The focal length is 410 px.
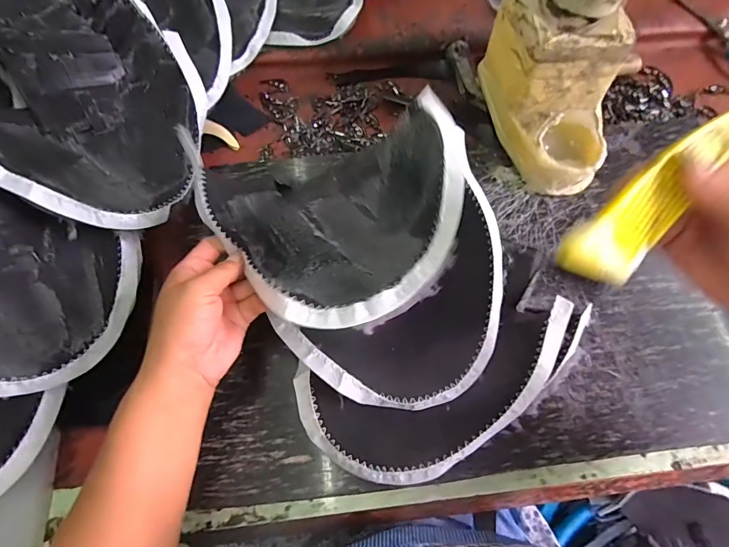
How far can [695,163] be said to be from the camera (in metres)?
0.220

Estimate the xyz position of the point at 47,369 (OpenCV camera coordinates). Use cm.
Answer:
(-26.5, 8.0, 34.5)

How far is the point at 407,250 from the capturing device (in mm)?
303

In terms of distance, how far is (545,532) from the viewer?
456 millimetres

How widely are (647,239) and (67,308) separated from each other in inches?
17.49

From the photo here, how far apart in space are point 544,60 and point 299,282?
320 mm

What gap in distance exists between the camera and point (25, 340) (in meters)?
0.345

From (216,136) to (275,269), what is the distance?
0.279m

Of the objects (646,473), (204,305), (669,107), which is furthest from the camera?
(669,107)

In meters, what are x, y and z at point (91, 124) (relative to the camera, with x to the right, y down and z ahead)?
(-0.276, -0.151, 0.418)

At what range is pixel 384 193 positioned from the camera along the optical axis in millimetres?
336

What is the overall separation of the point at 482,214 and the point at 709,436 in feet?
0.923

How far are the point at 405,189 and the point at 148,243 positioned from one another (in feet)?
0.893

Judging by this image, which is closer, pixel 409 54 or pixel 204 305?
pixel 204 305

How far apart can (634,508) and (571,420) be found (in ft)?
1.225

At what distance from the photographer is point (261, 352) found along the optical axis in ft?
1.305

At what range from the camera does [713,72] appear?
55.3 centimetres

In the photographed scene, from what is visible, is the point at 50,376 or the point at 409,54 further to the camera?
the point at 409,54

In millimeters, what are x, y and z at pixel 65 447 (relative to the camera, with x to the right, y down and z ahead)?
(-278, 161, 385)

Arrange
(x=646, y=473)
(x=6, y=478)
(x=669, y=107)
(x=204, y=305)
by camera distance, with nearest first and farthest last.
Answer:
(x=204, y=305)
(x=6, y=478)
(x=646, y=473)
(x=669, y=107)

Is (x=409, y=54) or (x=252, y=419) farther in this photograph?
(x=409, y=54)

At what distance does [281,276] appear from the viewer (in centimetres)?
30.6

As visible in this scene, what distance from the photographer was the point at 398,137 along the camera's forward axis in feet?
1.203
